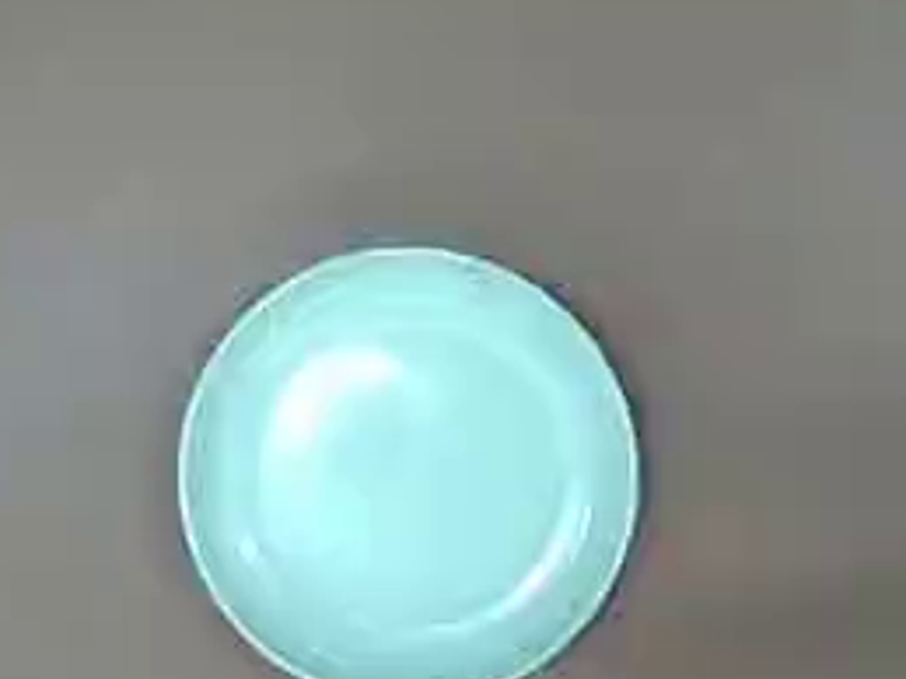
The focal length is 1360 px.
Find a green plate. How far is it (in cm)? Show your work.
Pixel: (407, 446)
Edges: (180, 477), (638, 477)
Apparent size = 638 − 180 = 458 px
Actual size ≈ 20.1 cm
Depth = focal length × actual size / apparent size = 1360 × 20.1 / 458 = 59.7 cm
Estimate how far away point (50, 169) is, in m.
0.603
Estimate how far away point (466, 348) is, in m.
0.598
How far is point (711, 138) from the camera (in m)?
0.597
